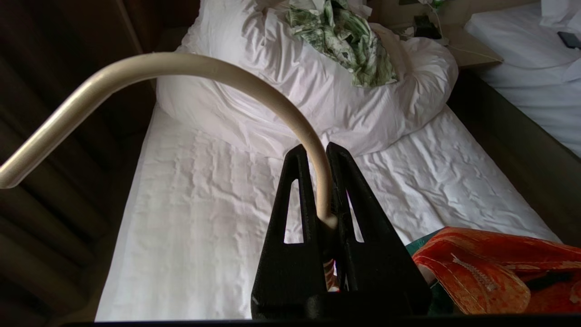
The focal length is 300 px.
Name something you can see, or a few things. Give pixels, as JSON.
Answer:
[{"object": "hanger", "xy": [190, 68]}]

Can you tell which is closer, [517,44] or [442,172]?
[442,172]

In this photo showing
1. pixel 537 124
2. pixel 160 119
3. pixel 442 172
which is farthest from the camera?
pixel 537 124

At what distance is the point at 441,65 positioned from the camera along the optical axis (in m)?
1.100

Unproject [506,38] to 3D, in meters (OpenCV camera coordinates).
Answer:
(1.142, -0.678, 1.529)

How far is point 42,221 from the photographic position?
1.266m

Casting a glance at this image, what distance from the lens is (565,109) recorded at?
4.134 feet

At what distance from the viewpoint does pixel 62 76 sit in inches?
63.60

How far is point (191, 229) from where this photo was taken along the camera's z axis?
84.9 cm

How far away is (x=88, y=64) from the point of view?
1.795 metres

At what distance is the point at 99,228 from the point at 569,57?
239.6 cm

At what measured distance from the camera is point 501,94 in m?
1.592

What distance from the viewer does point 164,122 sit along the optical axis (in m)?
1.206

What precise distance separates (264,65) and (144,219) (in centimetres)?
58.2

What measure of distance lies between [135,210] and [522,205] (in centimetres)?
113.0

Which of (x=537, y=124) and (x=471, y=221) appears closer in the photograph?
(x=471, y=221)

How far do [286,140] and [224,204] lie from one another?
0.283 meters

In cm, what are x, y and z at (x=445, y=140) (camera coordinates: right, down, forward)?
(53.1, -9.1, 99.5)
